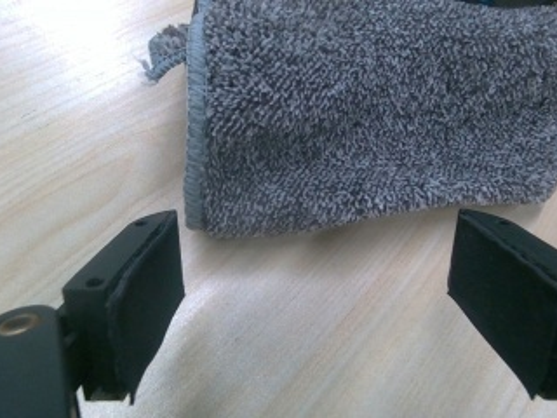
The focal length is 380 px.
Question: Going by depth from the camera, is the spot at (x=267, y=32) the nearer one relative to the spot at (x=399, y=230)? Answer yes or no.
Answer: Yes.

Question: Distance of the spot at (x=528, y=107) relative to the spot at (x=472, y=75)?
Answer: 1.1 inches.

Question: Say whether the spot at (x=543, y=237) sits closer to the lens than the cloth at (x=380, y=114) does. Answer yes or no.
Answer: No.

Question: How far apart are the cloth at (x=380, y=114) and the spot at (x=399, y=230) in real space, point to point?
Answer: 2.0 inches.

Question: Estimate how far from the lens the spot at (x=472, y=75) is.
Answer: 5.5 inches.

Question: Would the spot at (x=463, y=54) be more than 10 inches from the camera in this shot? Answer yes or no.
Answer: No.

